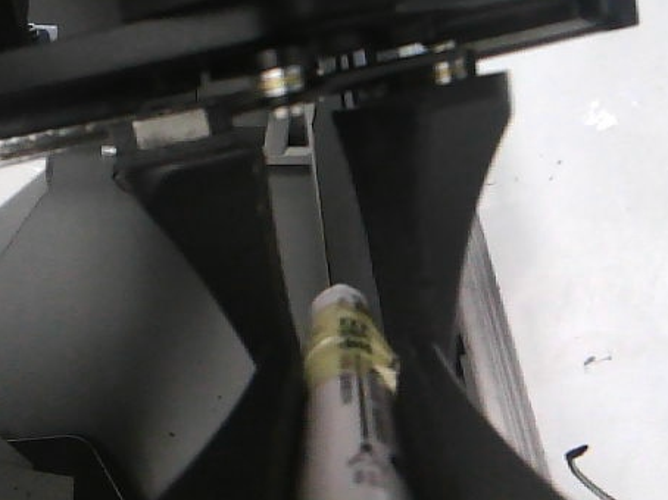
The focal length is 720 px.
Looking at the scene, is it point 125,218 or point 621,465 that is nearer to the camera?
point 621,465

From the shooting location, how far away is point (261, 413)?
9.2 centimetres

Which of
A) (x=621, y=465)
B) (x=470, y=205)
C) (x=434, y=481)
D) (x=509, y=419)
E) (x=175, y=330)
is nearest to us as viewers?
(x=434, y=481)

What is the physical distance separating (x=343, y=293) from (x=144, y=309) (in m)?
1.139

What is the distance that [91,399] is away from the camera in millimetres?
1148

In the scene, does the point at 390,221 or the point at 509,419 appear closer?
the point at 390,221

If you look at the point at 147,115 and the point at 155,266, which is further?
the point at 155,266

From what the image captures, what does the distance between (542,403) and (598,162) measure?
0.335 ft

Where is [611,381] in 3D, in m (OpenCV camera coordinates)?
(0.103, 0.049, 0.269)

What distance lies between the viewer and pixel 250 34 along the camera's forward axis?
0.387 feet

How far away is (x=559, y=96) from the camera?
320 millimetres

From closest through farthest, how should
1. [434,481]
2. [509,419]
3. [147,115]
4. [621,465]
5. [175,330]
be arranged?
[434,481] → [147,115] → [621,465] → [509,419] → [175,330]

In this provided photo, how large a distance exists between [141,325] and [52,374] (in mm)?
150

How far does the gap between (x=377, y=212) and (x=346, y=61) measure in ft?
0.098

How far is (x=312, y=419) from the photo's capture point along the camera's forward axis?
9.6 cm

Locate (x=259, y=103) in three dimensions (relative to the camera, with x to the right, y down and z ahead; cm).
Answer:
(-1.3, -2.6, 12.9)

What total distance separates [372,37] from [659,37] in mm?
218

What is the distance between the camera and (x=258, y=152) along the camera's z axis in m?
0.128

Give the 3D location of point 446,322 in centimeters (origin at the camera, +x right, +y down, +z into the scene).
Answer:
(2.3, 1.5, 14.8)

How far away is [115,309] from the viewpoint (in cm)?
122.1

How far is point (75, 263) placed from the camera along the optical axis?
1.252 meters

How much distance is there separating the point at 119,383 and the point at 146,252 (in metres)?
0.231

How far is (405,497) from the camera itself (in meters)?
0.081
